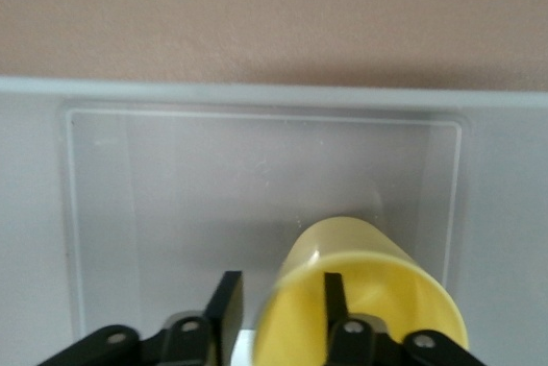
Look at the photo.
<question>Follow the gripper's pointing line: does it get within 0.037 m of the cup at (377, 305)? Reply YES or NO.</question>
<answer>NO.</answer>
<question>How much approach distance remains between the fingertips and the cup at (377, 305)?</question>
<answer>It's 0.039 m.</answer>
